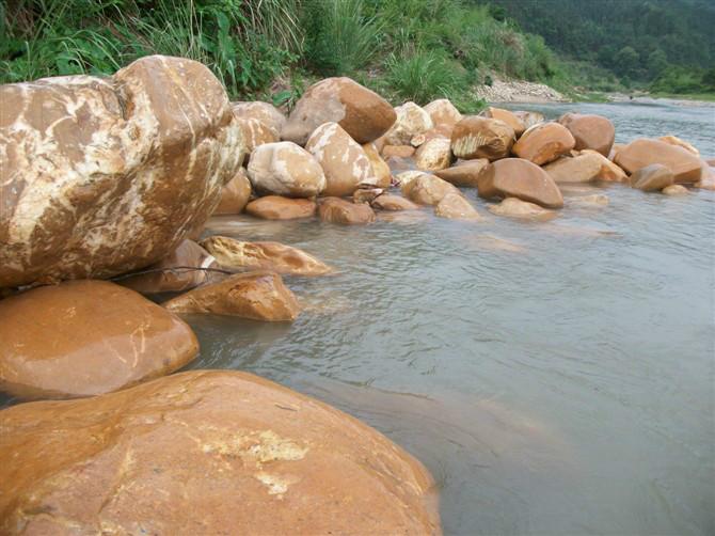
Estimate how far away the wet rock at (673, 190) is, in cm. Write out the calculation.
Edge pixels: (661, 191), (689, 191)
Real span ~ 34.3 cm
Span in pixels = 689 - 661 = 28 px
Focal length ~ 670 px
Distance from the camera = focal length * real span / span in pixels = 670 * 34.3 / 28 = 820.7 cm
